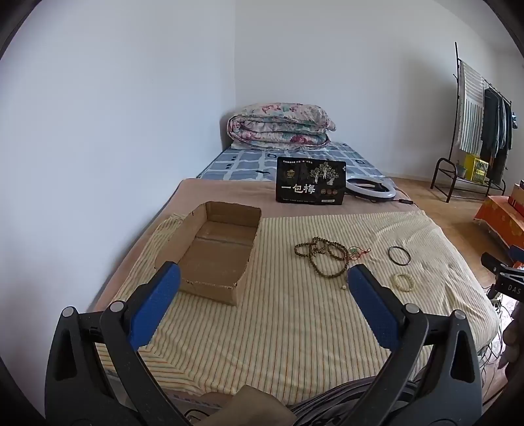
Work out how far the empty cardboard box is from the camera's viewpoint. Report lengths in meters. Looks like 0.450 m.
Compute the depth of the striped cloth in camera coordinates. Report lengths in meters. Roughly 0.320 m.
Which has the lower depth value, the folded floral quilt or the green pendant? The green pendant is nearer the lens.
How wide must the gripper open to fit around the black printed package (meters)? About 0.151 m across.
